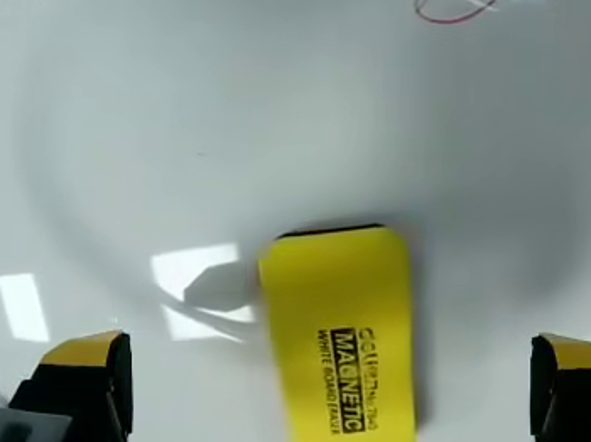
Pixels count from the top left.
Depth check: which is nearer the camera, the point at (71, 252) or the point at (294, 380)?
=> The point at (294, 380).
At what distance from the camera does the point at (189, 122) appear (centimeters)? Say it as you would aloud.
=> Fourteen centimetres.
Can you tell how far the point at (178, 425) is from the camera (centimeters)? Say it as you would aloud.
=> Fifteen centimetres.
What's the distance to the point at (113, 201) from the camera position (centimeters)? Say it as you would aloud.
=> Fifteen centimetres.
